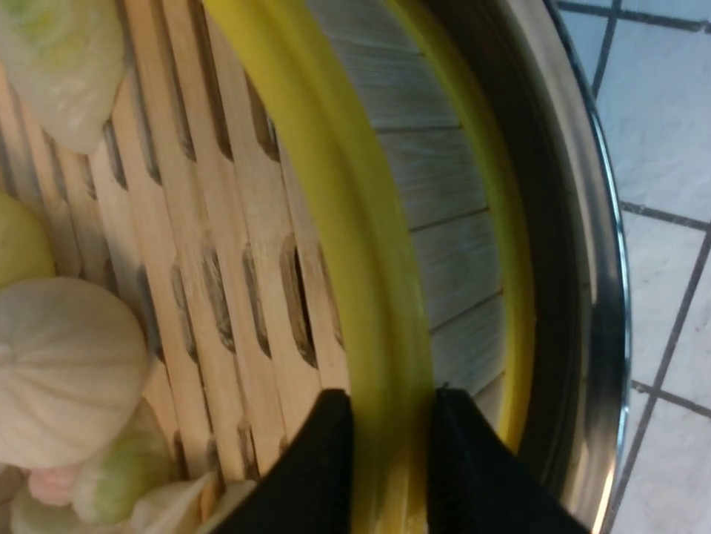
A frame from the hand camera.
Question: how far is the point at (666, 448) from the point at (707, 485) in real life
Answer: Around 1.4 centimetres

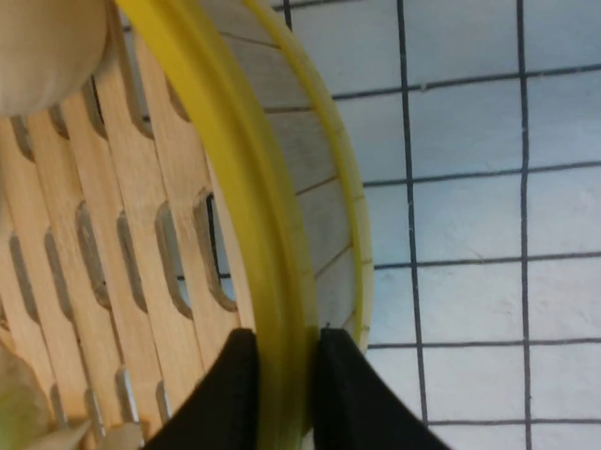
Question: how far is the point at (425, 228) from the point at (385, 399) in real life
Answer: Around 17.5 centimetres

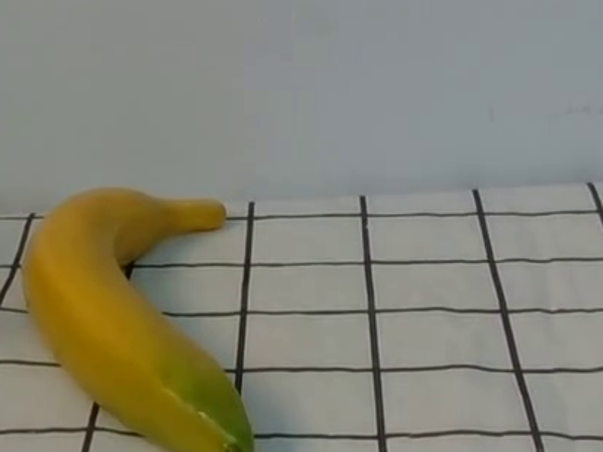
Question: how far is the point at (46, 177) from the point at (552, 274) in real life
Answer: Around 21.8 centimetres

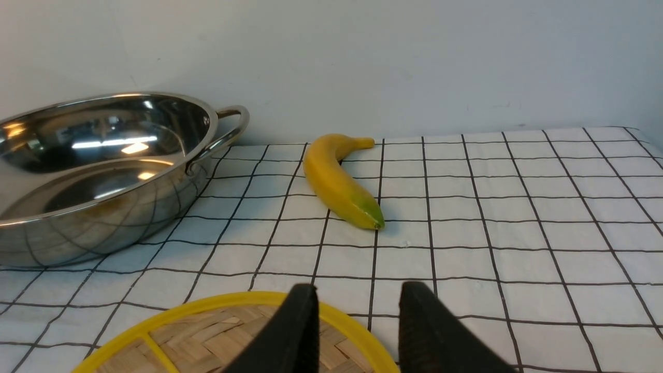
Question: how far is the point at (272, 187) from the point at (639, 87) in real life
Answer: Around 43.6 centimetres

